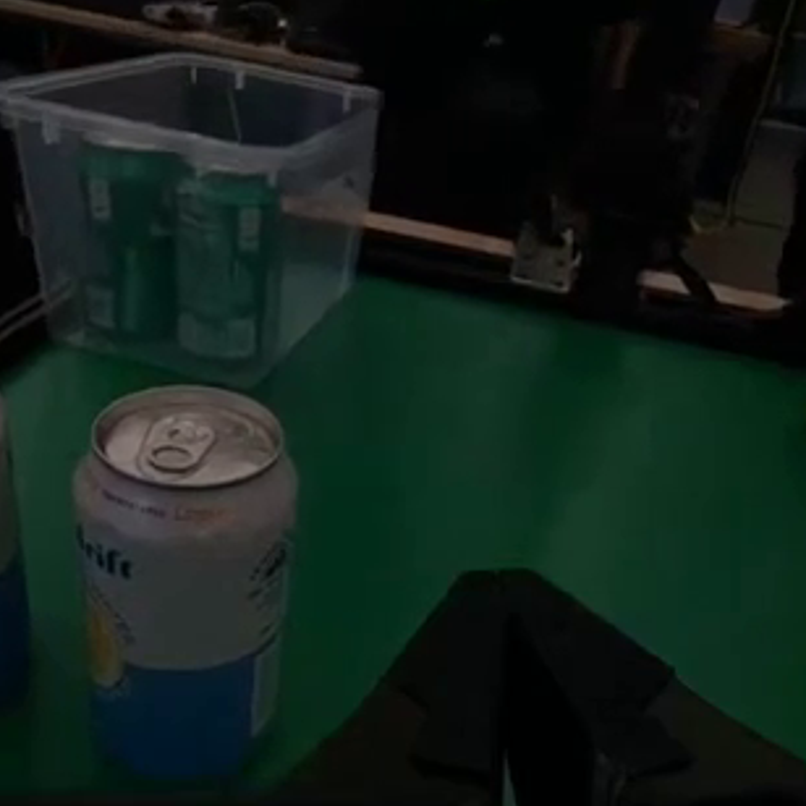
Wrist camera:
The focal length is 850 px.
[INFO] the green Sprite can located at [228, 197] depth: 472 mm
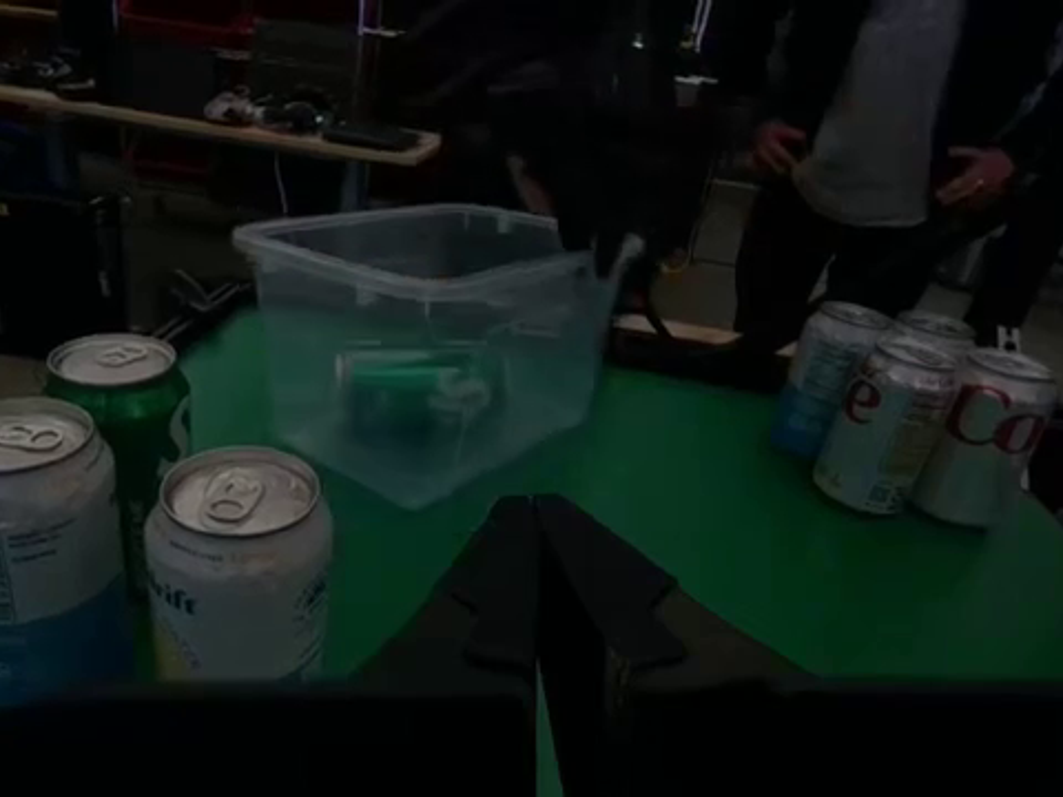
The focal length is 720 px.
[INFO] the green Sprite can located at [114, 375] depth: 316 mm
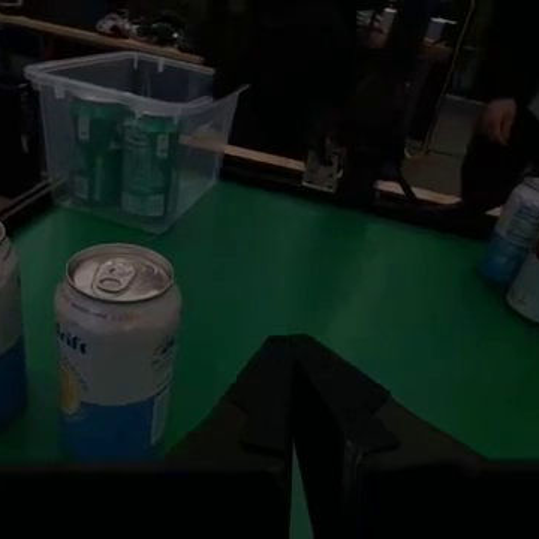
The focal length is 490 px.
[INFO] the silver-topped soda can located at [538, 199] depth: 525 mm
